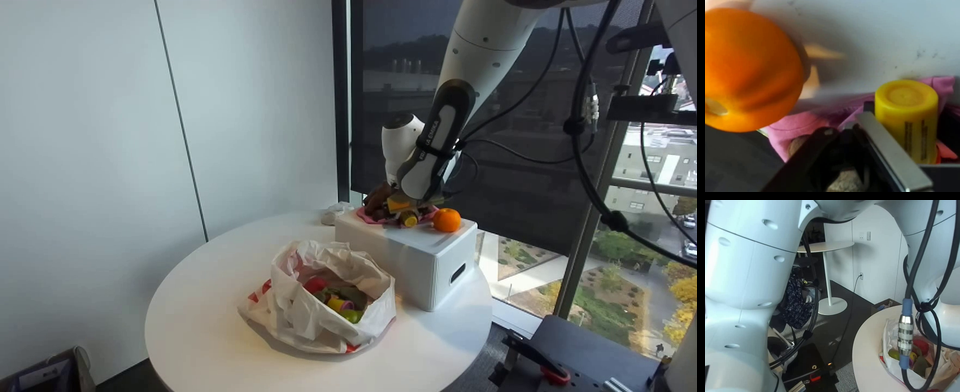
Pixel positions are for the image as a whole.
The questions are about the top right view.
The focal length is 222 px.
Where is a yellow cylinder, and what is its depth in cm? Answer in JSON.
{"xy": [906, 119], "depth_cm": 11.9}
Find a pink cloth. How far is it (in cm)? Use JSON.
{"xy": [799, 125], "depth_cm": 16.7}
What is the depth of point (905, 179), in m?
0.074
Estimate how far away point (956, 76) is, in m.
0.139
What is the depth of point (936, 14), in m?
0.116
